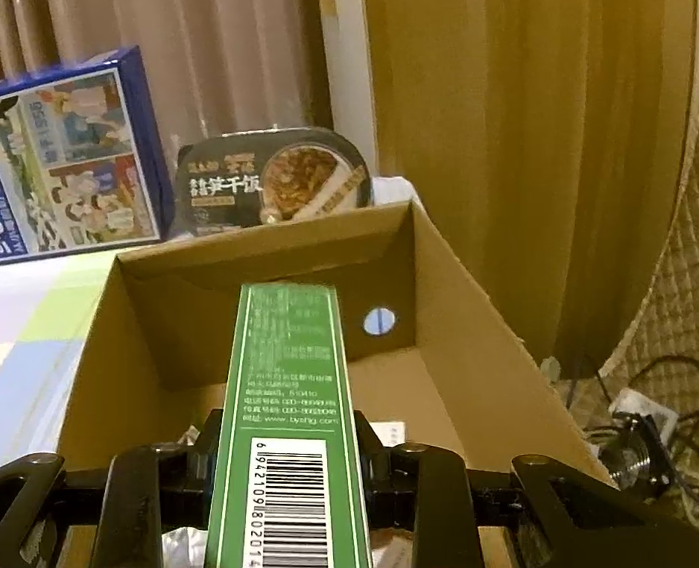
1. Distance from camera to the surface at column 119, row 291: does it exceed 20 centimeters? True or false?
true
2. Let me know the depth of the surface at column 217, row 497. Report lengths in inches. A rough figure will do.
Close to 4 inches.
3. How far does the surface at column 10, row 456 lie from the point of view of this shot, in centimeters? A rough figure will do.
Estimated at 36 centimeters.
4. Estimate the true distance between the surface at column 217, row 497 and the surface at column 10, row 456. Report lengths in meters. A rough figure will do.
roughly 0.37 meters
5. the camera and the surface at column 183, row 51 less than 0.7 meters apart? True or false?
false
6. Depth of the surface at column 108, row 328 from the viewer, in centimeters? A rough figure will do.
Its depth is about 31 centimeters.
